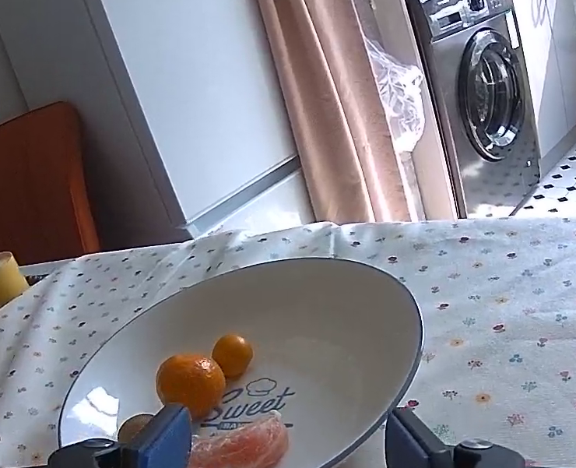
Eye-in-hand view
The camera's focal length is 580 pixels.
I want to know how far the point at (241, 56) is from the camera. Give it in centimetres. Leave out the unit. 116.2
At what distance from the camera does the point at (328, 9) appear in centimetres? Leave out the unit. 121.7
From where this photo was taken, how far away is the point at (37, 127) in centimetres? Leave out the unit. 117.6
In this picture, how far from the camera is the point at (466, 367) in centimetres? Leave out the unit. 30.0
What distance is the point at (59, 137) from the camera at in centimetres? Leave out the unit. 112.8
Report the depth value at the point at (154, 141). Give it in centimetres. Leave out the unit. 104.3
